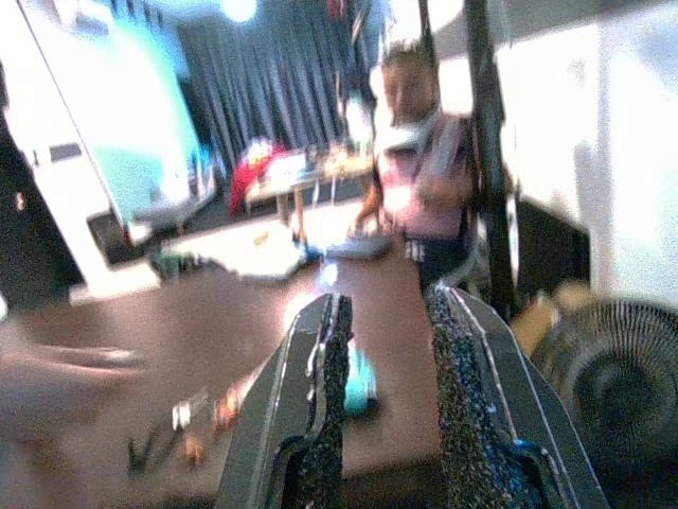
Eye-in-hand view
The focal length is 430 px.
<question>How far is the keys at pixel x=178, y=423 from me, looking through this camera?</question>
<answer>21.1 inches</answer>
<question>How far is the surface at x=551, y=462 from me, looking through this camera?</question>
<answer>2.4 inches</answer>
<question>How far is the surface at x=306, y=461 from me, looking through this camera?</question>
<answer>2.6 inches</answer>
